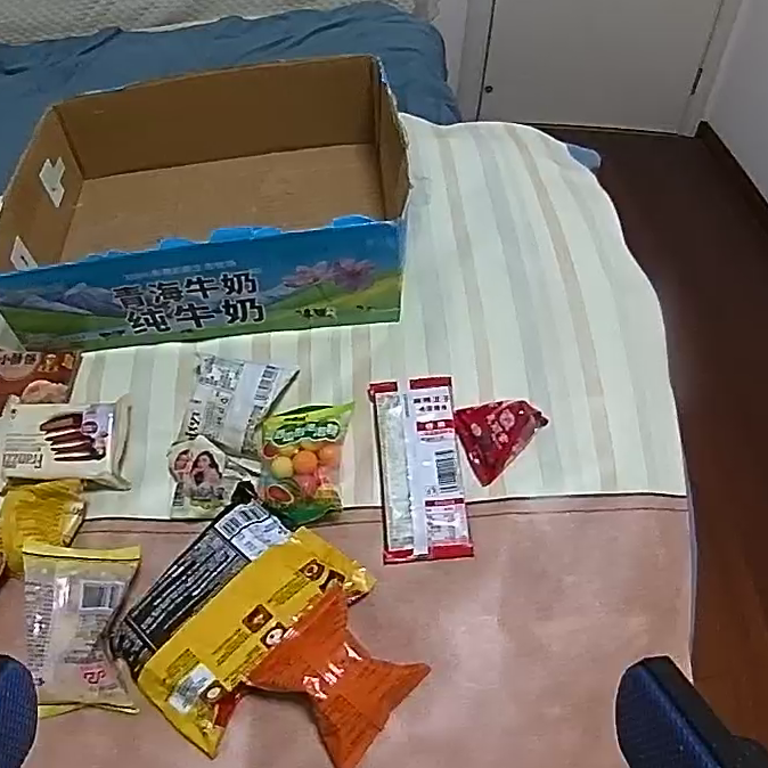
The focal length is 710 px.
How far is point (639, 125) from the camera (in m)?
2.030
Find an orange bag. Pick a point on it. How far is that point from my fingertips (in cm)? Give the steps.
Where the fingertips would meet: at (327, 637), depth ~ 12.9 cm
Orange bag: at (341, 677), depth ~ 45.0 cm
Forward = object depth - fingertip depth = 45.0 - 12.9 = 32.1 cm
Right of the fingertips ~ 1.2 cm
Down from the fingertips ~ 11.9 cm
Straight-line distance = sqrt(forward**2 + right**2 + down**2) = sqrt(32.1**2 + 1.2**2 + 11.9**2) = 34.3 cm
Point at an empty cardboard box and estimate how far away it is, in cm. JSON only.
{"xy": [205, 288], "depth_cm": 51.9}
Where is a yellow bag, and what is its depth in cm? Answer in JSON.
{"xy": [248, 631], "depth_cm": 46.4}
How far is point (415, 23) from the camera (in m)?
1.552
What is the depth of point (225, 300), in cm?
53.3
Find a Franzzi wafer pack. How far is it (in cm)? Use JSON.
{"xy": [66, 442], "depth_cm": 52.2}
